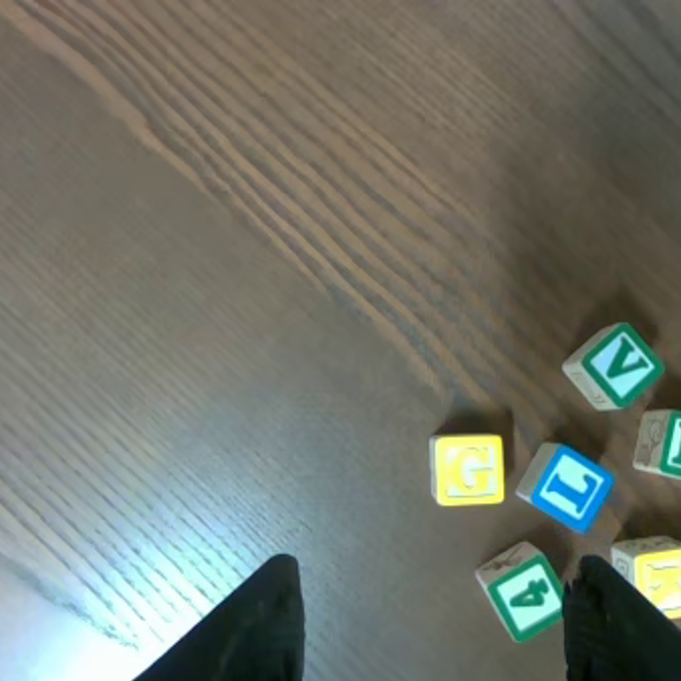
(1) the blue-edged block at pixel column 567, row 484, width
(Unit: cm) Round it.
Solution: About 4 cm
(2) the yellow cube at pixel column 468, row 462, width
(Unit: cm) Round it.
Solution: About 3 cm
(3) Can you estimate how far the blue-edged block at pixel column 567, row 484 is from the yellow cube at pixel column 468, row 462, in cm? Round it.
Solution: About 5 cm
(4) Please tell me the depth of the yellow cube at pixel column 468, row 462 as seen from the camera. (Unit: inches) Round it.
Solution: About 11 in
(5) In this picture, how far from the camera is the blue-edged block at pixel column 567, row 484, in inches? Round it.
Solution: About 12 in
